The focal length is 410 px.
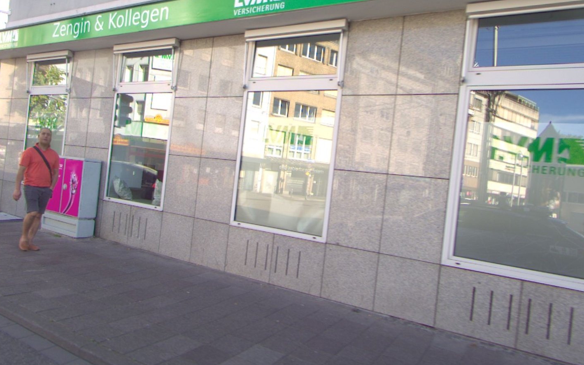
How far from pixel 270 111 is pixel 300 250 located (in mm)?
2236

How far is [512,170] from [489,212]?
0.44m

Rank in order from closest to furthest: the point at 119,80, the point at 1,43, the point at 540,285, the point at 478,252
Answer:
1. the point at 540,285
2. the point at 478,252
3. the point at 119,80
4. the point at 1,43

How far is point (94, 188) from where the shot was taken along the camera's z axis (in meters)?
6.95

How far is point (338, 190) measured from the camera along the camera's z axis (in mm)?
4894

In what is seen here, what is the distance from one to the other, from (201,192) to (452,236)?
11.2 ft

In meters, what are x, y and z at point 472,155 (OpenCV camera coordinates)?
(1.85, -0.27, 4.23)

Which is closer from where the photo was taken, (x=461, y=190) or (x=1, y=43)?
(x=461, y=190)

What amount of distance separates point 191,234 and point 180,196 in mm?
589

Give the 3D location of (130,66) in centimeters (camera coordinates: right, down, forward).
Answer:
(-290, -200, 722)

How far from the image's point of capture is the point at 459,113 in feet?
14.0

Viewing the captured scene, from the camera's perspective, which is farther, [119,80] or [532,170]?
[119,80]

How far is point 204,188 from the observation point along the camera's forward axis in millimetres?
5879

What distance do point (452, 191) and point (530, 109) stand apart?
4600 millimetres

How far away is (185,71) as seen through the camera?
620 centimetres

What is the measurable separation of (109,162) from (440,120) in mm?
5406

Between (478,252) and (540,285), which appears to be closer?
(540,285)

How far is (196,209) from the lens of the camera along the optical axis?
19.4 ft

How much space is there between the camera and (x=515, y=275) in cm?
397

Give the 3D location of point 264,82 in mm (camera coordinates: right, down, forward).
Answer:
(-374, -1293, 5480)

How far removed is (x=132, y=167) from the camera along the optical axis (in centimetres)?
744

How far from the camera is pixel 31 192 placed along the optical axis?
565 centimetres

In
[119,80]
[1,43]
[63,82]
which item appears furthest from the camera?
[63,82]
